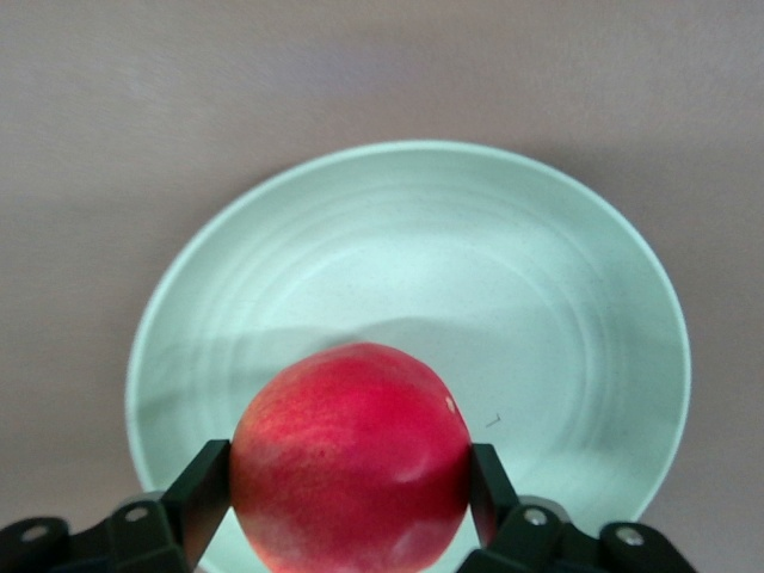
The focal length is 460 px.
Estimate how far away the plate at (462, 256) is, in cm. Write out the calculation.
Real size ≈ 21.0 cm
Edge pixels: (149, 300), (689, 354)
Apparent size = √((689 - 149)² + (354 - 300)²) = 543 px
Depth = focal length × real size / apparent size = 460 × 21.0 / 543 = 17.8 cm
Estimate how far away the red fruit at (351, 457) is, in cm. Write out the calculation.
Real size ≈ 7.3 cm
Edge pixels: (230, 457), (468, 457)
Apparent size = 468 - 230 = 238 px
Depth = focal length × real size / apparent size = 460 × 7.3 / 238 = 14.1 cm
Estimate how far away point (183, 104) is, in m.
0.17
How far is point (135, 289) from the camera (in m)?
0.19
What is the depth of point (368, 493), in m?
0.13
